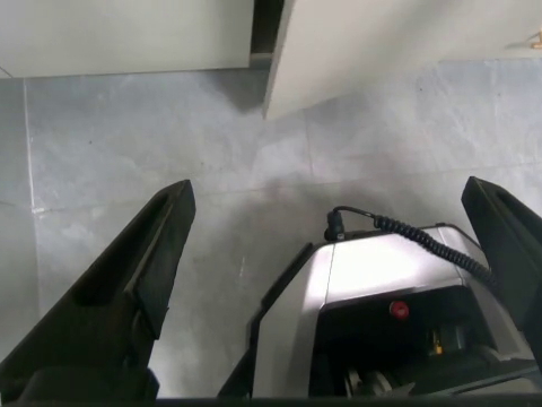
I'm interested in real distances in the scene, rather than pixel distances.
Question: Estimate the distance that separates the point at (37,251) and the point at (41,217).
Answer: 64 mm.

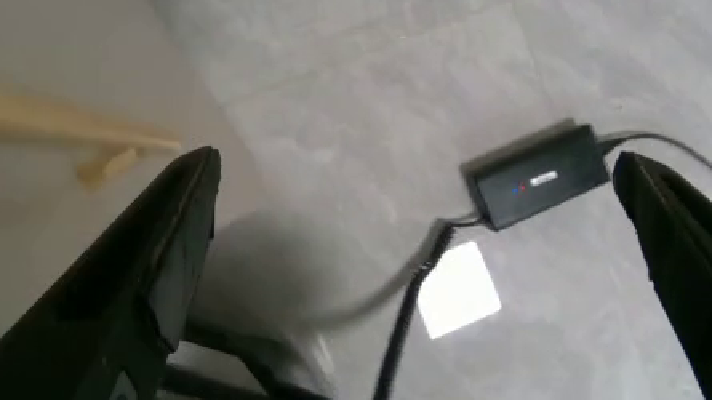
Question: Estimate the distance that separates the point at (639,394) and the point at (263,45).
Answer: 837 mm.

